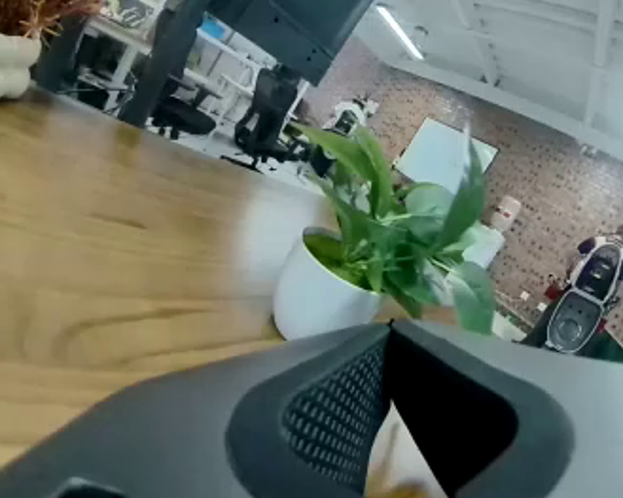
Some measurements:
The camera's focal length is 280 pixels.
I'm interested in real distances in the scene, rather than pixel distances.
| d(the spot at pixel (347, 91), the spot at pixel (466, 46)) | 183.8 centimetres |
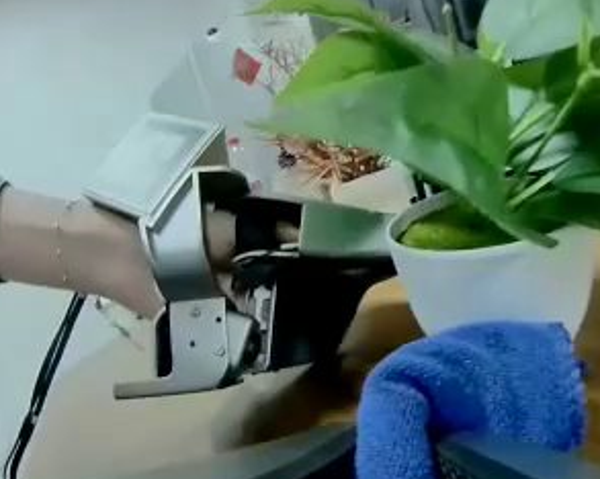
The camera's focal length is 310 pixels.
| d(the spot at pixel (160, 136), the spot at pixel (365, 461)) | 18.6 centimetres |
